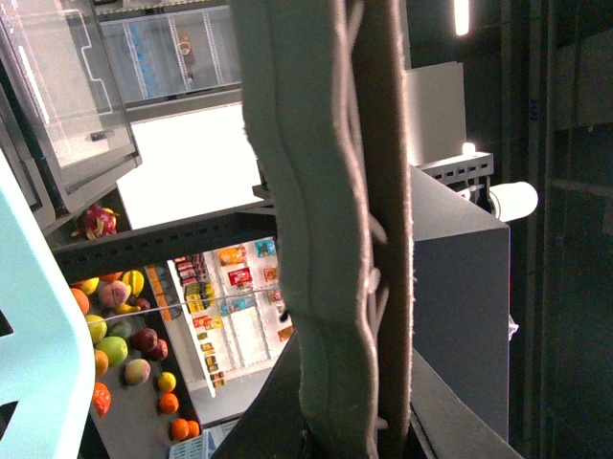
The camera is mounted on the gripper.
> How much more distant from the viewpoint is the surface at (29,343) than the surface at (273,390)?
15.0 cm
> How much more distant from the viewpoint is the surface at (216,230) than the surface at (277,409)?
59.2 cm
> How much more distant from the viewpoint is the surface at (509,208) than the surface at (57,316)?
56.6 cm
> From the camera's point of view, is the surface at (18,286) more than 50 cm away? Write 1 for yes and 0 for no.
0
